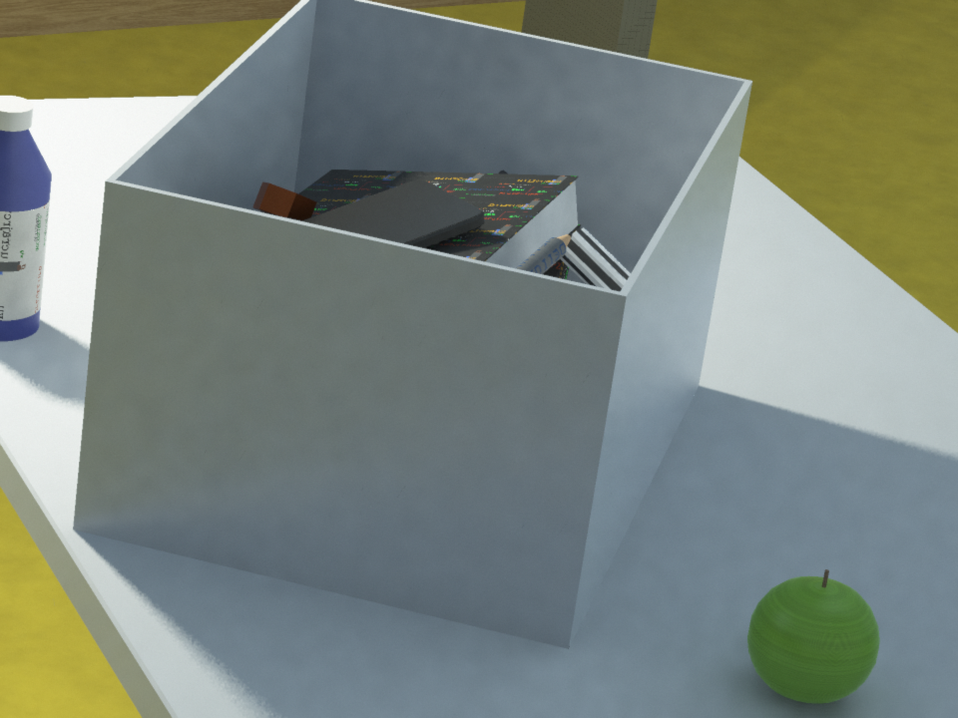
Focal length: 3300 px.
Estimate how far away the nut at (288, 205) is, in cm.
199.1
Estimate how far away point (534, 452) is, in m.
1.83
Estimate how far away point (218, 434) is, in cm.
187.9
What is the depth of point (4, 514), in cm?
366.6
